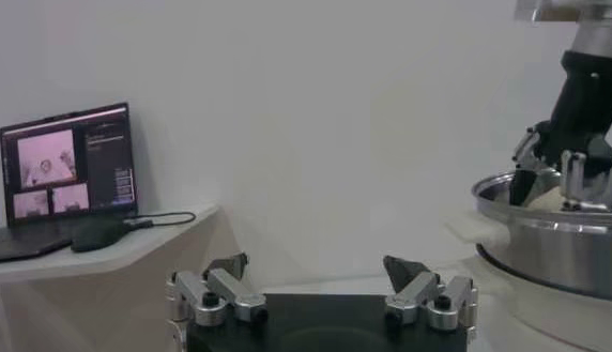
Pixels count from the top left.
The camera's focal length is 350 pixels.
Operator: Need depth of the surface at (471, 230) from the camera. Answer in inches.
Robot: 14.9 inches or so.
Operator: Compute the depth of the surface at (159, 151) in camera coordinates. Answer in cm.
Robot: I'd estimate 82.2 centimetres.
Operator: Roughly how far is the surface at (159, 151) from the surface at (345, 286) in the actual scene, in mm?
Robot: About 519 millimetres apart.
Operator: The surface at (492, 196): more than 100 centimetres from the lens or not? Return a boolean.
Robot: False
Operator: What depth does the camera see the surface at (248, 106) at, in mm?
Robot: Approximately 772 millimetres.
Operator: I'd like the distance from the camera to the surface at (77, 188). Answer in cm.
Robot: Looks like 81.6 centimetres.
